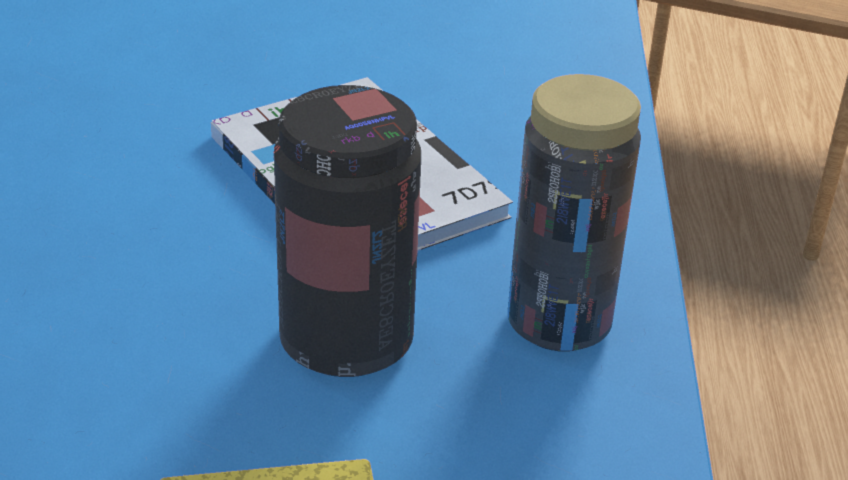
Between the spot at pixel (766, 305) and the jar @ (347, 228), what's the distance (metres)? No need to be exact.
The real-world distance between the spot at pixel (766, 305) and the jar @ (347, 228) is approximately 1.74 metres.
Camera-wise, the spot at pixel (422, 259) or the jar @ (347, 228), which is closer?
Of the spot at pixel (422, 259) and the jar @ (347, 228), the lower depth value goes to the jar @ (347, 228).
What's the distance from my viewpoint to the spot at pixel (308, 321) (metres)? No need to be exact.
The z-distance from the camera to the spot at pixel (308, 321) is 0.73 metres.
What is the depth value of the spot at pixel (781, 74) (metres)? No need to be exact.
The camera is separated from the spot at pixel (781, 74) by 2.96 metres.
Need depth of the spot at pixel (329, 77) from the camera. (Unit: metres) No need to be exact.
The camera sees the spot at pixel (329, 77) at a depth of 1.03 metres.
